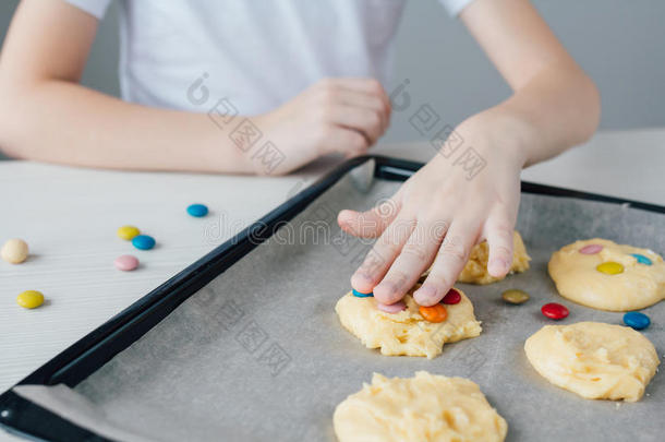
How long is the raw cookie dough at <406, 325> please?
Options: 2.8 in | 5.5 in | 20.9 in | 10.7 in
2.8 in
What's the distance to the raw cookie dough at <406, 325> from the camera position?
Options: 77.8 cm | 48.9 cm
48.9 cm
